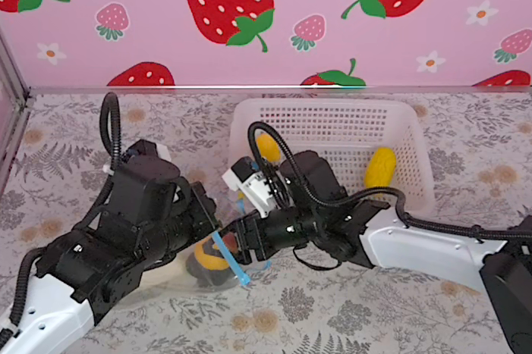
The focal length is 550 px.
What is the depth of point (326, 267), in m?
0.793
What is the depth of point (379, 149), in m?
1.107
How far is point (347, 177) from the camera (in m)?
1.087
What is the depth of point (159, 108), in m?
1.215
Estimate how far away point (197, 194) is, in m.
0.675
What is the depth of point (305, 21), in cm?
114.4
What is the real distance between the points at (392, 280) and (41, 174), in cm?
70.0
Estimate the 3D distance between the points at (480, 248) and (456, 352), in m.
0.412
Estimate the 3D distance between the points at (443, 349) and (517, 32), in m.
0.682
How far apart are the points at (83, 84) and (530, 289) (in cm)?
104.4
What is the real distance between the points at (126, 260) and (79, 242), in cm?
5.0
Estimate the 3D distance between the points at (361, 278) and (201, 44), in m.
0.580
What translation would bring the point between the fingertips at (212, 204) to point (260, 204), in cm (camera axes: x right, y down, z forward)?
6.8, 0.2, 2.0
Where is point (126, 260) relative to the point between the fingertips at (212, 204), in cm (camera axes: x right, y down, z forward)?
-6.8, 3.0, -23.6
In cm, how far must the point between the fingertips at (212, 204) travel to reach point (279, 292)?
24.8
